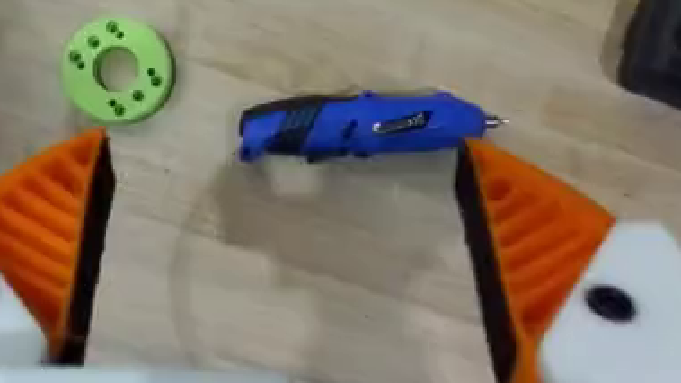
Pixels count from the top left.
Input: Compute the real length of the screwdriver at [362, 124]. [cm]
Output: about 20.1 centimetres
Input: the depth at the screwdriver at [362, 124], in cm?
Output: about 52.2 centimetres
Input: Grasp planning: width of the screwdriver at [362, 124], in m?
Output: about 0.051 metres
